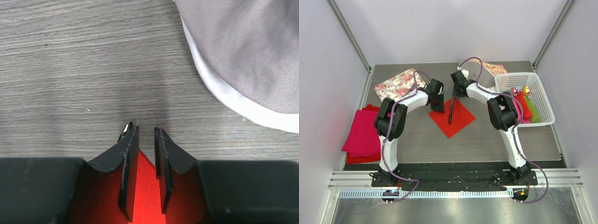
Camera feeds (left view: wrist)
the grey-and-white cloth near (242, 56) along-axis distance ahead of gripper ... 1.0 cm.
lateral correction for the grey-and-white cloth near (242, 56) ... Right.
